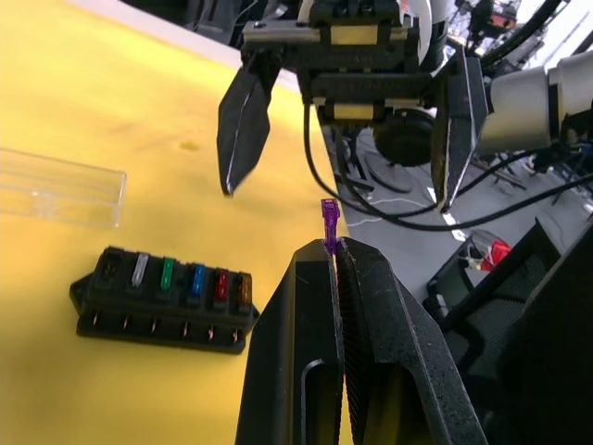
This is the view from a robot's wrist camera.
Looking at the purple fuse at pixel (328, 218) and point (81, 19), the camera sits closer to the purple fuse at pixel (328, 218).
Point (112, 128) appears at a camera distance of 33 cm.
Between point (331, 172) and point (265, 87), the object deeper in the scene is point (331, 172).
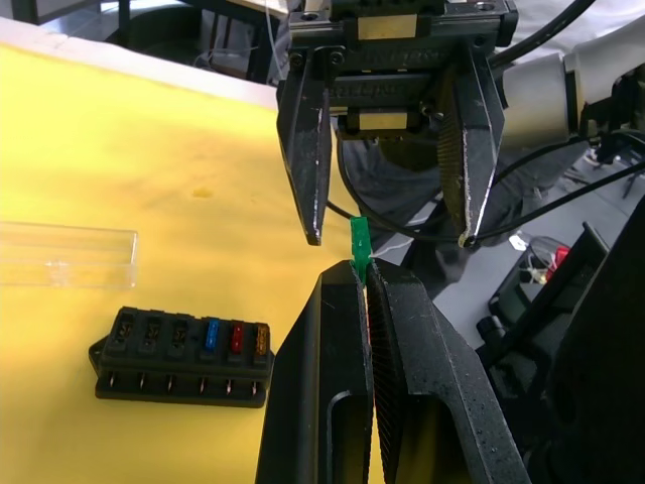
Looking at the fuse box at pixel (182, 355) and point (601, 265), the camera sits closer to the fuse box at pixel (182, 355).
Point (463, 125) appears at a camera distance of 12 cm.
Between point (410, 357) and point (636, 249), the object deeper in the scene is point (636, 249).
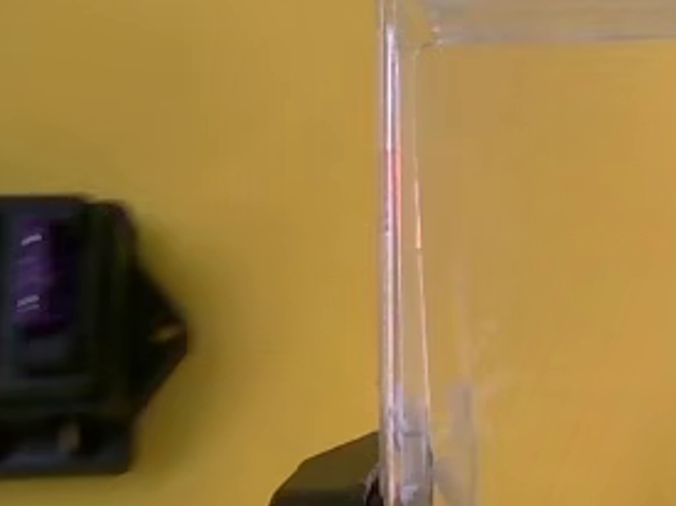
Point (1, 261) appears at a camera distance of 17 cm.
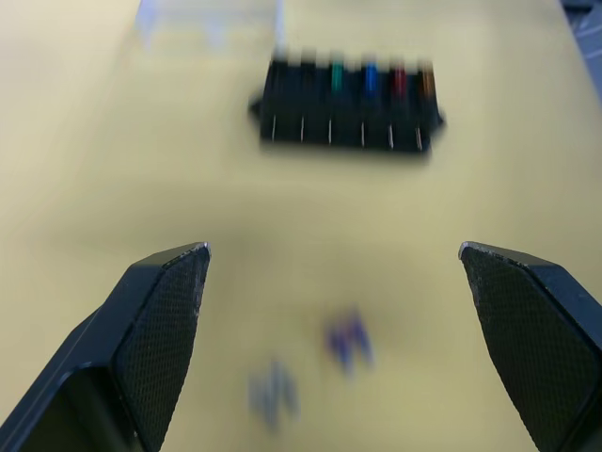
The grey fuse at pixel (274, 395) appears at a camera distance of 13 cm.
